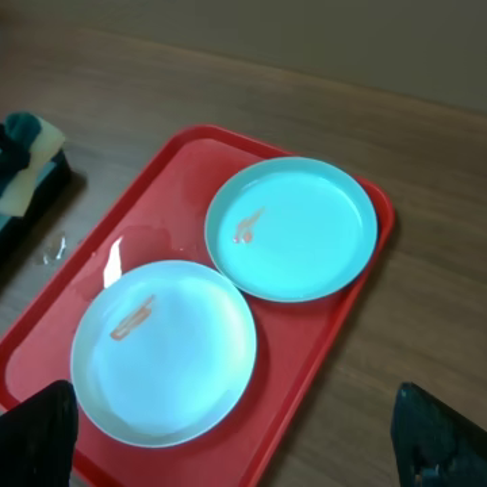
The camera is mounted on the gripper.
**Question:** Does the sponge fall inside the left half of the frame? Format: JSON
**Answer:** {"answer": "yes"}

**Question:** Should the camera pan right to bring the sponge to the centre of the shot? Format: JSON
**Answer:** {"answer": "no"}

